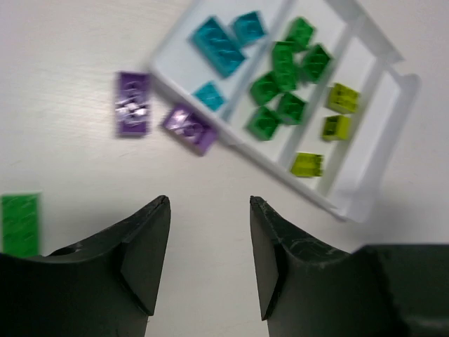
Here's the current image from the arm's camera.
Q1. Would you say the small green lego at (264,123) sits to the right of the claw?
A1. yes

Q2. Say right or left: where are the gripper jaws relative to the purple brick at (189,128) in the photo?
A2. right

